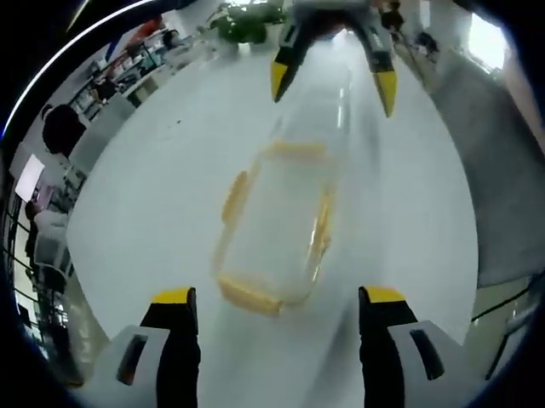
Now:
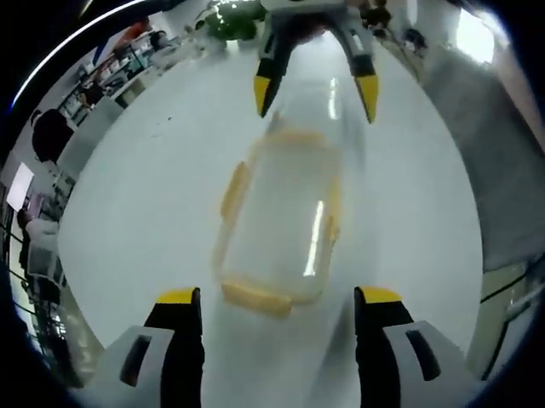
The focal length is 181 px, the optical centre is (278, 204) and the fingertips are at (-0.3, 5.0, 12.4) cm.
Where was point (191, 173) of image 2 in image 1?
[197, 177]
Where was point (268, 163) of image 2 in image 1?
[270, 172]
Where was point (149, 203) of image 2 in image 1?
[157, 203]
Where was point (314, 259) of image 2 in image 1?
[306, 264]
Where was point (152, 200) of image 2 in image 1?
[160, 200]
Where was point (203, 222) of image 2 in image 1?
[206, 225]
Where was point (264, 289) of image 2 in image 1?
[257, 290]
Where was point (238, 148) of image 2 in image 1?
[243, 155]
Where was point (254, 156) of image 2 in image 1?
[256, 165]
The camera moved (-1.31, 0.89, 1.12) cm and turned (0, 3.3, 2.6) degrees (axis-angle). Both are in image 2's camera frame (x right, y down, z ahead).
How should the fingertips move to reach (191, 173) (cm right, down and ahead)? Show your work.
Same point in image 1: (197, 177)
Lens distortion: small
Corrected for the turn = (197, 177) rotated by (0, -3.3, -2.6) degrees = (183, 180)
Parallax in x = 183 - 191 = -8 px, too small to triangulate
Depth by eye ≈ 23.0 cm
Right of the camera ≈ -12.2 cm
Down from the camera ≈ -4.4 cm
Offset = (right, down, depth) - fingertips = (-12.2, -4.4, 23.0) - (-0.3, 5.0, 12.4) = (-11.9, -9.4, 10.6) cm
Between the fingers? no
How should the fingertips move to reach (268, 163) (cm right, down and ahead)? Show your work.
Same point in image 1: (270, 172)
Lens distortion: small
Corrected for the turn = (270, 172) rotated by (0, -3.3, -2.6) degrees = (258, 172)
Parallax in x = 258 - 268 = -10 px
Pixels from centre = 258 - 278 = -20 px
Depth = (focal length * move right - pixels from centre * move ahead) / parallax = (181 * (-1.31) - (-20) * 1.12) / (-10) = (-237.11 - (-22.4)) / (-10) = -214.71 / (-10) = 21.5 cm
Right of the camera ≈ -1.1 cm
Down from the camera ≈ -5.0 cm
Offset = (right, down, depth) - fingertips = (-1.1, -5.0, 21.5) - (-0.3, 5.0, 12.4) = (-0.8, -10.0, 9.1) cm
Between the fingers? no
